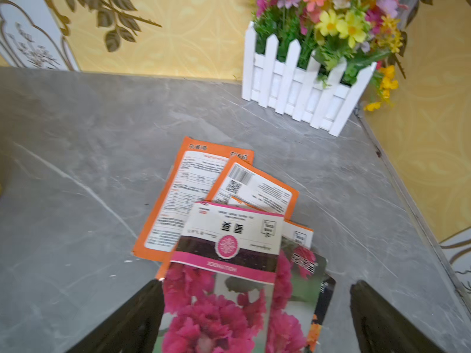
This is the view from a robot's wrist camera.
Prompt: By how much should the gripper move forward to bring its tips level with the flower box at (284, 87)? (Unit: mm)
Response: Roughly 313 mm ahead of the tips.

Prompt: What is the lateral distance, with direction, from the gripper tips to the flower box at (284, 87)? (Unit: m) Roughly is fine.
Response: 0.05 m to the right, roughly.

